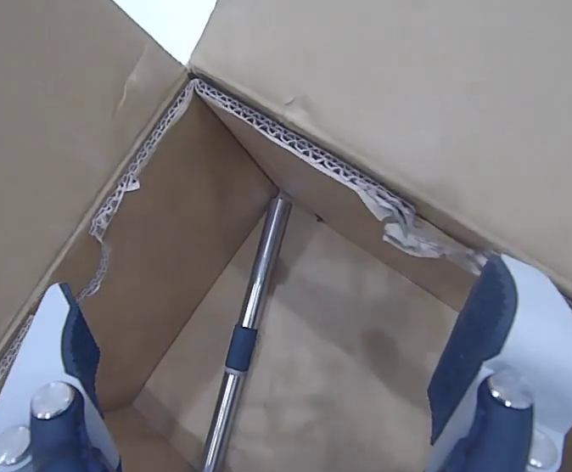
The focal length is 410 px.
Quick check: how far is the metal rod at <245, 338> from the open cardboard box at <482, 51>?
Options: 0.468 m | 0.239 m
0.239 m
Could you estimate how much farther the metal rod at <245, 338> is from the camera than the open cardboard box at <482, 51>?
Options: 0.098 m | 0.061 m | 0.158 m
0.158 m
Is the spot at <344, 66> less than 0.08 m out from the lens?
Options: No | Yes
No
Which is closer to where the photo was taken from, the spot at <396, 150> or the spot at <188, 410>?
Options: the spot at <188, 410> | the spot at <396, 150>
the spot at <396, 150>
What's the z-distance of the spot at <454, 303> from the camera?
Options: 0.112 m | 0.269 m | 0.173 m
0.269 m
